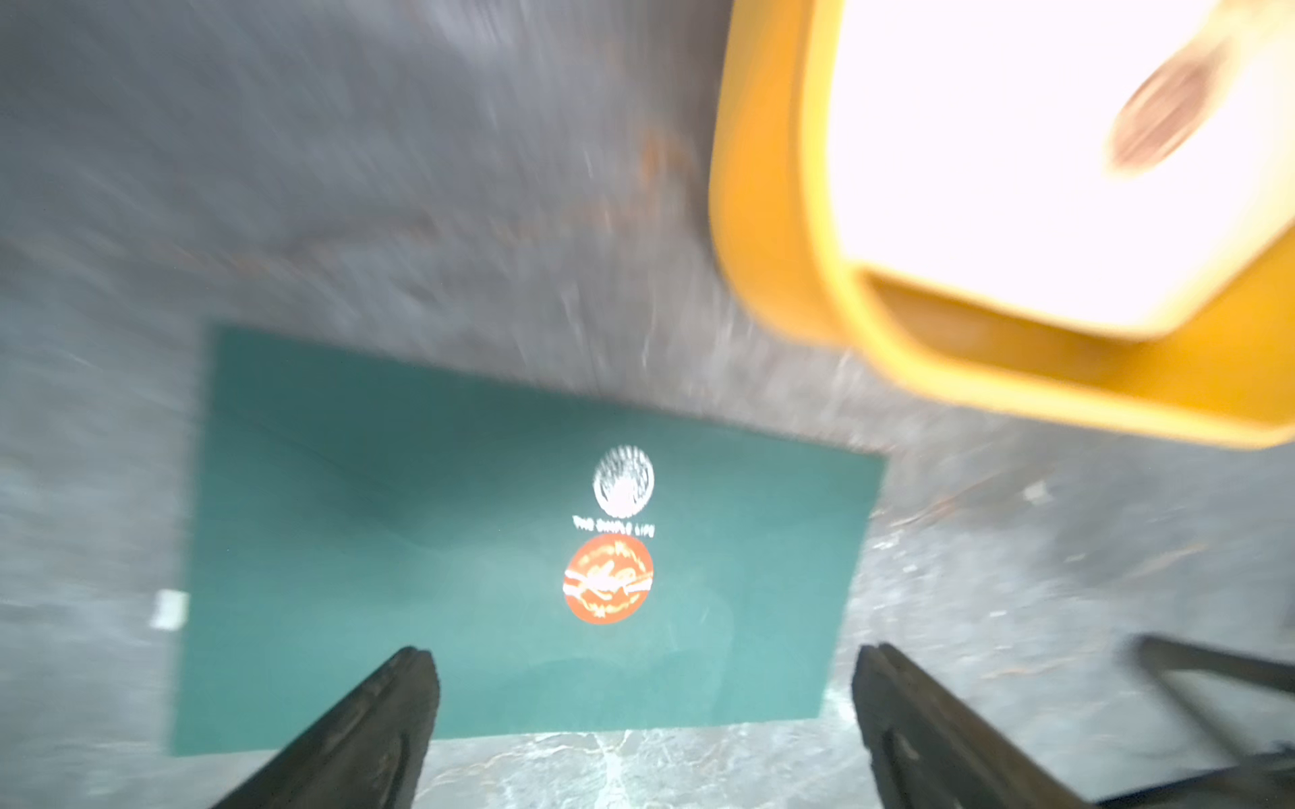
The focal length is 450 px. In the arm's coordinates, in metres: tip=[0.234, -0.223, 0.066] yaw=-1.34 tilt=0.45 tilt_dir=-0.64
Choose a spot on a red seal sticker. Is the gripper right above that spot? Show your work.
Red seal sticker: at (609, 571)
Spot straight below the gripper: (581, 536)
Offset right in the image ~ 0.009 m
Offset up in the image ~ -0.014 m
Image right, in the arm's axes = (cos(yaw), sin(yaw)) = (cos(-1.34), sin(-1.34)) = (0.229, -0.973)
Image up, in the arm's axes = (-sin(yaw), cos(yaw)) = (0.973, 0.229)
Move = offset right * image right + offset up * image up = 0.009 * (0.229, -0.973) + (-0.014) * (0.973, 0.229) = (-0.012, -0.012) m
Goal = tip + move = (0.234, -0.223) + (-0.012, -0.012) = (0.222, -0.235) m
Distance to move = sqrt((-0.012)**2 + (-0.012)**2) = 0.017 m
Lined up (within 0.02 m)? 0.017 < 0.02, so yes
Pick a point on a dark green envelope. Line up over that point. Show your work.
Dark green envelope: at (393, 484)
Spot straight below the gripper: (581, 536)
Offset right in the image ~ -0.053 m
Offset up in the image ~ 0.023 m
Image right, in the arm's axes = (cos(yaw), sin(yaw)) = (cos(-1.34), sin(-1.34)) = (0.229, -0.973)
Image up, in the arm's axes = (-sin(yaw), cos(yaw)) = (0.973, 0.229)
Move = offset right * image right + offset up * image up = -0.053 * (0.229, -0.973) + 0.023 * (0.973, 0.229) = (0.010, 0.057) m
Goal = tip + move = (0.234, -0.223) + (0.010, 0.057) = (0.244, -0.166) m
Distance to move = sqrt(0.010**2 + 0.057**2) = 0.058 m
Lined up before moving (within 0.02 m)? 0.058 >= 0.02, so no
